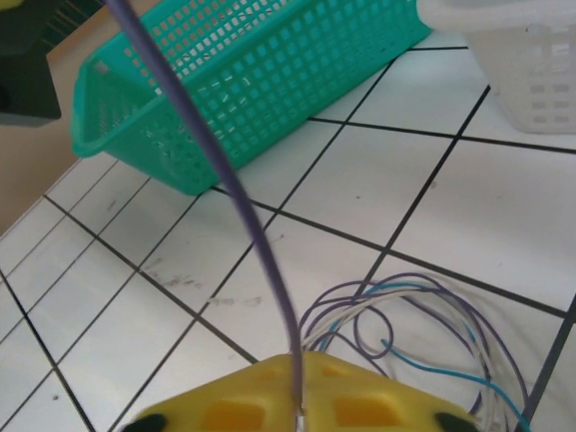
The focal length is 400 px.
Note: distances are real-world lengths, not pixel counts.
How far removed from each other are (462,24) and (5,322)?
1.532 ft

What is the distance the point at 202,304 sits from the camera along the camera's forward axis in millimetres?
287

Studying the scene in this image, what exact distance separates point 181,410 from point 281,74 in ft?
0.946

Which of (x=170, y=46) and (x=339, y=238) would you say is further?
(x=170, y=46)

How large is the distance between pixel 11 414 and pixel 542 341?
37.5cm

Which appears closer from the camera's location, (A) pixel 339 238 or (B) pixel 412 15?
(A) pixel 339 238

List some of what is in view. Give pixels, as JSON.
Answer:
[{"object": "cables", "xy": [411, 313]}]

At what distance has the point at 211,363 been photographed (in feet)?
0.823

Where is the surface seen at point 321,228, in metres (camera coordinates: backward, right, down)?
(-0.279, 0.024, 0.009)

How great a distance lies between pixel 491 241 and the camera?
0.216 meters

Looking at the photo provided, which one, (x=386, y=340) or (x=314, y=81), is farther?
(x=314, y=81)

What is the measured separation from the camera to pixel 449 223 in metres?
0.235

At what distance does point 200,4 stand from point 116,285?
1.104 feet

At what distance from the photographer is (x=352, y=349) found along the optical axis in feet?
0.703

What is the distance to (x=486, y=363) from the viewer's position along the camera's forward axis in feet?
0.591

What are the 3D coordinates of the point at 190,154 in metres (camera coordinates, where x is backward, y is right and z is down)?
(-0.332, -0.082, -0.052)

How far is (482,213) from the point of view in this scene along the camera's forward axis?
230mm

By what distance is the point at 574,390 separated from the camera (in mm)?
159
